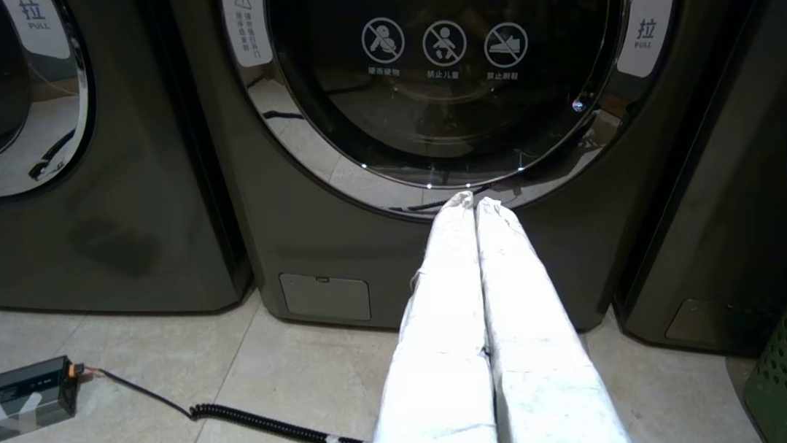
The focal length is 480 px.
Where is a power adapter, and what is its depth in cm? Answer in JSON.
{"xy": [14, 398], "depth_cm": 78.0}
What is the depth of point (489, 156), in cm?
68.3
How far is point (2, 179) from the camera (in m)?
0.730
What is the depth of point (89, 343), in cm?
91.7
